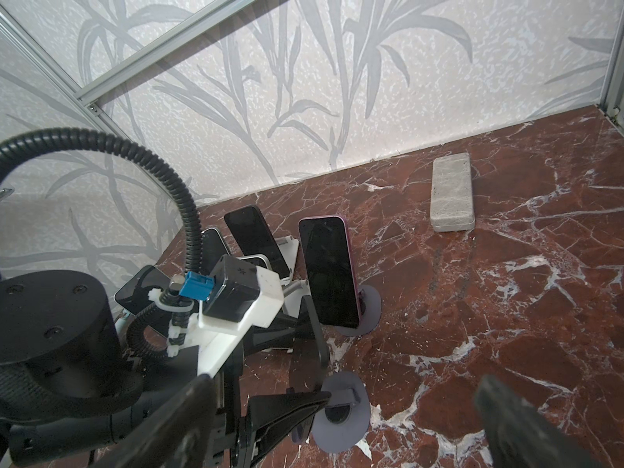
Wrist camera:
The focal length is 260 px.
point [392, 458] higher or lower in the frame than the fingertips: Lower.
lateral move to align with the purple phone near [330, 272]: Left: 1.9 centimetres.
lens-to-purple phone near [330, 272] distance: 34.9 centimetres.
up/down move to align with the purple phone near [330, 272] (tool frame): Down: 10.8 centimetres.
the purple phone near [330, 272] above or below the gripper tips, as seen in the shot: Above.
